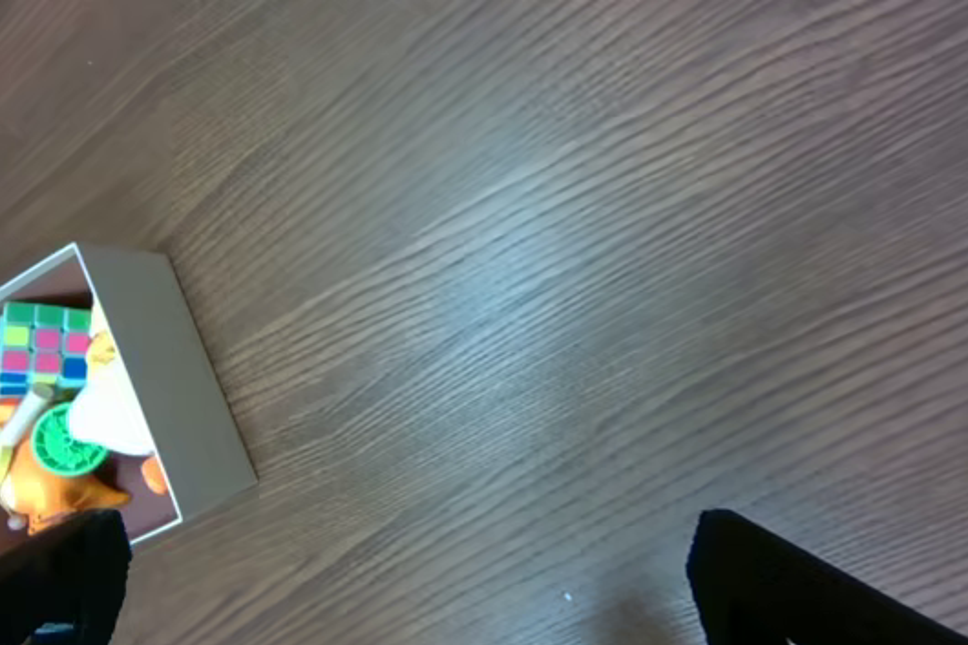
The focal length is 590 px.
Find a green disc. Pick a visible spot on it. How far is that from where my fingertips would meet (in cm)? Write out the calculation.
Where the fingertips would meet: at (398, 544), depth ≈ 9.5 cm
Green disc: at (70, 457), depth ≈ 41.7 cm
Ahead = object depth - fingertip depth = 41.7 - 9.5 = 32.2 cm
Right of the fingertips ≈ -23.3 cm
Down from the fingertips ≈ 5.8 cm
Straight-line distance = √(ahead² + right² + down²) = √(32.2² + (-23.3)² + 5.8²) = 40.2 cm
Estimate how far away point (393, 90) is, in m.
0.407
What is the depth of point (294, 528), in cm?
43.8
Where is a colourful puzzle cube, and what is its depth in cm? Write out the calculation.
Pixel: (42, 335)
Edges: (43, 306), (43, 382)
Span in pixels = 382 - 306 = 76 px
True span ≈ 5.6 cm
Depth = focal length × true span / span in pixels = 590 × 5.6 / 76 = 43.5 cm
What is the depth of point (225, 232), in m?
0.447
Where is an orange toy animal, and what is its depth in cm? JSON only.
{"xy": [37, 494], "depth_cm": 42.5}
